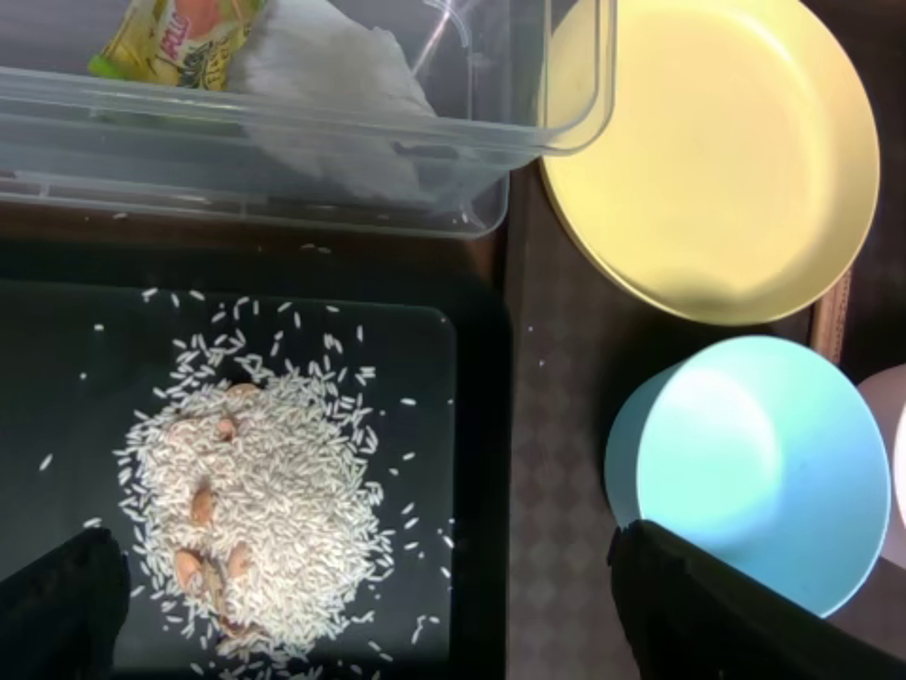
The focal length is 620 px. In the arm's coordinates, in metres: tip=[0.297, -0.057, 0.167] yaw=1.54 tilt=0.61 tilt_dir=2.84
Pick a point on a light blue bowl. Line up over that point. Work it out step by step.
Light blue bowl: at (746, 459)
Where the gripper would land: (286, 471)
Offset right in the picture ≈ 0.221 m
Offset up in the picture ≈ 0.004 m
Picture right, in the arm's axes = (cos(yaw), sin(yaw)) = (cos(1.54), sin(1.54)) = (0.031, 1.000)
Picture up, in the arm's axes = (-sin(yaw), cos(yaw)) = (-1.000, 0.031)
Move = offset right × picture right + offset up × picture up = 0.221 × (0.031, 1.000) + 0.004 × (-1.000, 0.031) = (0.003, 0.221) m
Target = tip + move = (0.297, -0.057) + (0.003, 0.221) = (0.300, 0.164) m
Distance to move = √(0.003² + 0.221²) = 0.221 m
Already lined up (within 0.02 m)? 0.221 ≥ 0.02, so no
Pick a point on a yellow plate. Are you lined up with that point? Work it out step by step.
Yellow plate: at (712, 201)
Where the gripper would land: (286, 471)
Offset right in the picture ≈ 0.213 m
Offset up in the picture ≈ 0.134 m
Picture right, in the arm's axes = (cos(yaw), sin(yaw)) = (cos(1.54), sin(1.54)) = (0.031, 1.000)
Picture up, in the arm's axes = (-sin(yaw), cos(yaw)) = (-1.000, 0.031)
Move = offset right × picture right + offset up × picture up = 0.213 × (0.031, 1.000) + 0.134 × (-1.000, 0.031) = (-0.127, 0.217) m
Target = tip + move = (0.297, -0.057) + (-0.127, 0.217) = (0.170, 0.160) m
Distance to move = √((-0.127)² + 0.217²) = 0.251 m
Lined up (within 0.02 m)? 0.251 ≥ 0.02, so no
